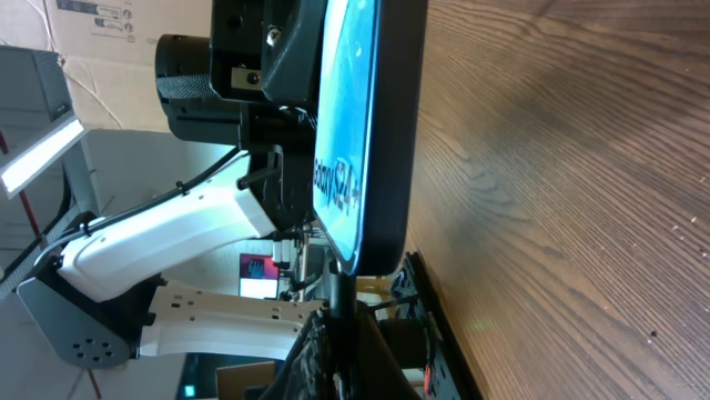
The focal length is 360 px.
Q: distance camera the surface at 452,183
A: about 19.4 inches
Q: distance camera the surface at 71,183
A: about 162.6 inches
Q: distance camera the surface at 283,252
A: about 130.9 inches
